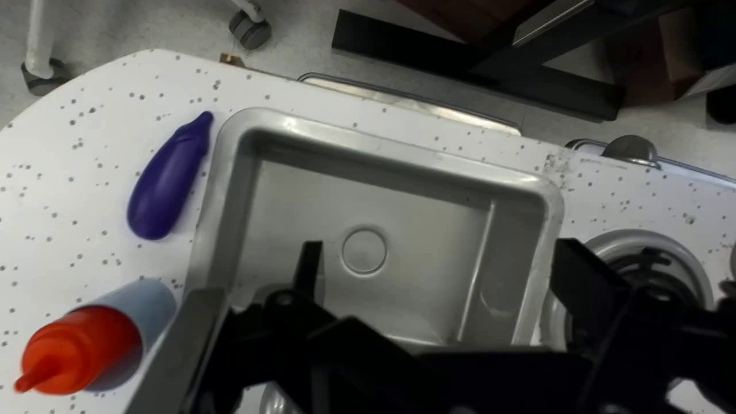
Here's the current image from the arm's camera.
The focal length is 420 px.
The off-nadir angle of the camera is 9°.
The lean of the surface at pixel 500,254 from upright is 20°.
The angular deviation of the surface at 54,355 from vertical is 78°.
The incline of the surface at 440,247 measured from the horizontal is 3°.
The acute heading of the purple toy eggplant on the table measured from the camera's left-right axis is 66°.
